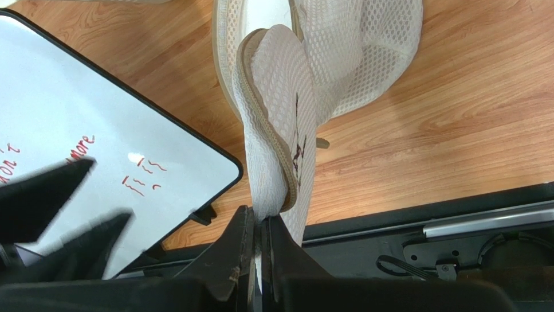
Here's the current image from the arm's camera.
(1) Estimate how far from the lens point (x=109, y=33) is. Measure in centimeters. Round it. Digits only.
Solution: 54
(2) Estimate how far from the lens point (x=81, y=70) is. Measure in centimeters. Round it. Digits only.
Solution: 36
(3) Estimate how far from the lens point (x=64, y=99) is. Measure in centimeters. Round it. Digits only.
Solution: 38
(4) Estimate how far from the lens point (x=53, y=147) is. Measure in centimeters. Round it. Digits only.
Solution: 43
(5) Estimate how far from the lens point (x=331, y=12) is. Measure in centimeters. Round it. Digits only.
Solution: 28
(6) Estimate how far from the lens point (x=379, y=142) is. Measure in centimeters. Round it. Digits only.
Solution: 38
